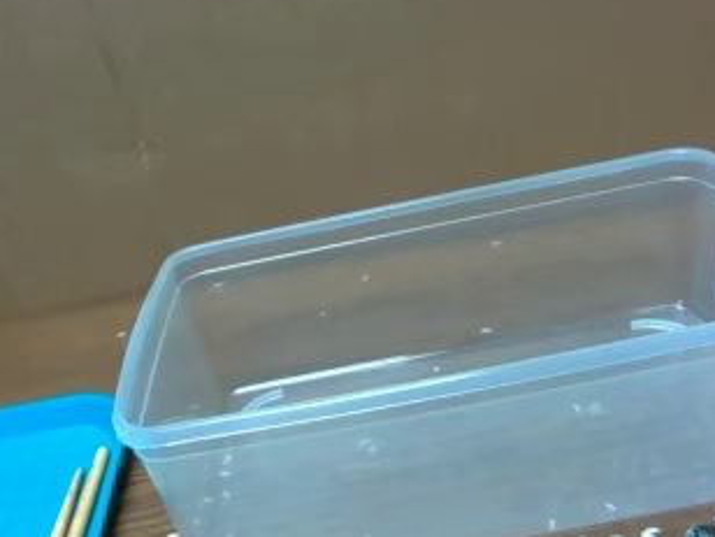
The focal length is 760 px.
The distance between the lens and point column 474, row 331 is 0.477 metres.
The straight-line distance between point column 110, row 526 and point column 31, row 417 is 0.124 metres.
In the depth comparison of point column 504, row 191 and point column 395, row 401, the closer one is point column 395, row 401.
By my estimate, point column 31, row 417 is 0.468 metres from the camera.
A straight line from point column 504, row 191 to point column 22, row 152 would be 0.388 metres long.
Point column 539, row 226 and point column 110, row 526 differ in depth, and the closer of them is point column 110, row 526.
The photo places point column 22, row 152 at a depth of 0.591 metres.
